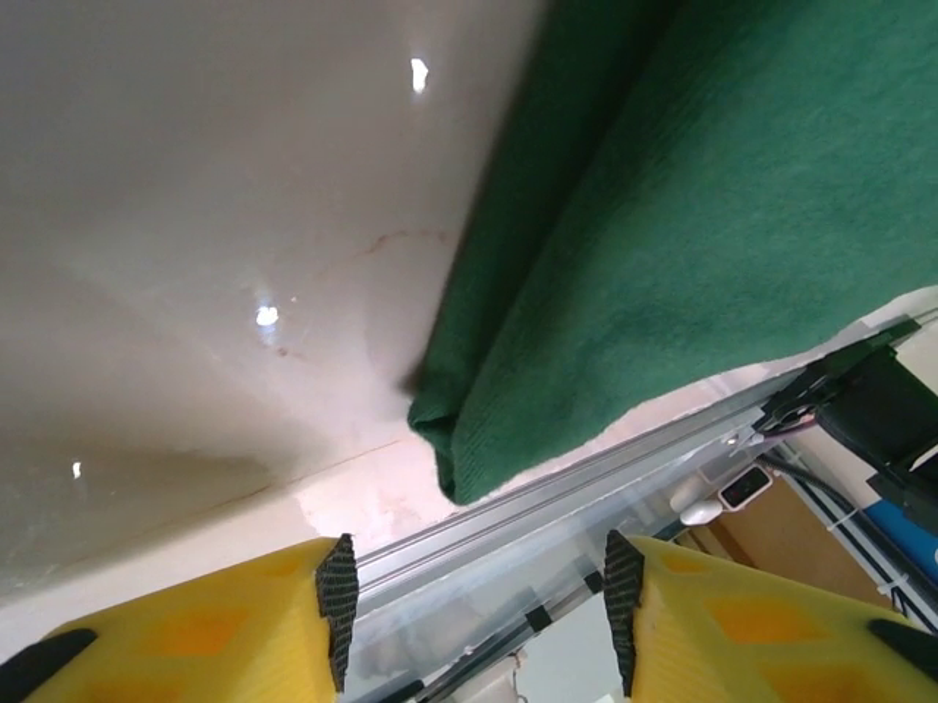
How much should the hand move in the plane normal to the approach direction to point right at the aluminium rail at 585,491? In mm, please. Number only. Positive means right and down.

[49, 95]

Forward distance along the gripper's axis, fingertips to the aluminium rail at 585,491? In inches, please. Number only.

5.3

